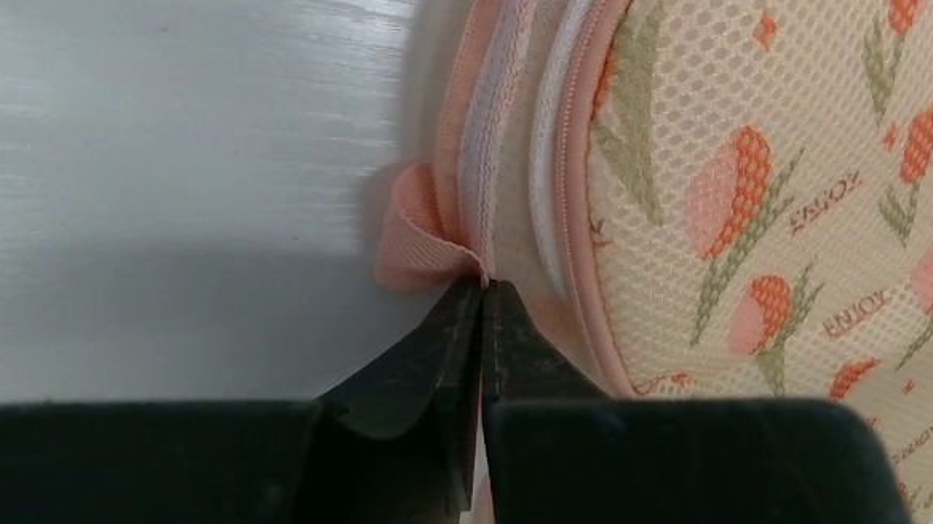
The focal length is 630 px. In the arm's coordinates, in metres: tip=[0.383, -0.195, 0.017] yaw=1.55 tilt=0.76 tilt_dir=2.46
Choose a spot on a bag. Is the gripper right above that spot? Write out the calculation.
Bag: pixel (718, 141)
Where the gripper would land: (482, 290)
Error right in the image ≈ 0.045 m
Error up in the image ≈ 0.036 m
Image right, in the arm's axes = (cos(yaw), sin(yaw)) = (cos(1.55), sin(1.55)) = (0.021, 1.000)
Image up, in the arm's axes = (-sin(yaw), cos(yaw)) = (-1.000, 0.021)
Move = error right × image right + error up × image up = 0.045 × (0.021, 1.000) + 0.036 × (-1.000, 0.021) = (-0.035, 0.046) m
Goal = tip + move = (0.383, -0.195) + (-0.035, 0.046) = (0.348, -0.149) m
Distance to move = √((-0.035)² + 0.046²) = 0.058 m
Lined up (within 0.02 m)? 0.058 ≥ 0.02, so no
